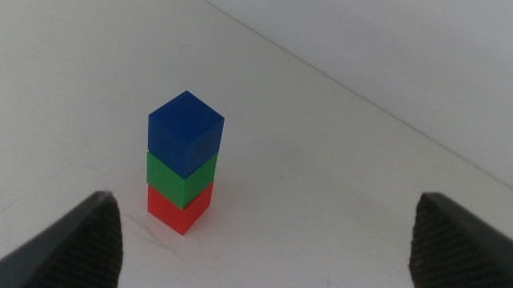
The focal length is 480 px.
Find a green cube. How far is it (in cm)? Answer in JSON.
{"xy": [178, 187], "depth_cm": 46.5}
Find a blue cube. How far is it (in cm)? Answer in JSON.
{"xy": [185, 123], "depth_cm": 43.1}
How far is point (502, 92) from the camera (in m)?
0.58
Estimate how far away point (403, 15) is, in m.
0.61
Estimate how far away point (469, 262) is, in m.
0.09
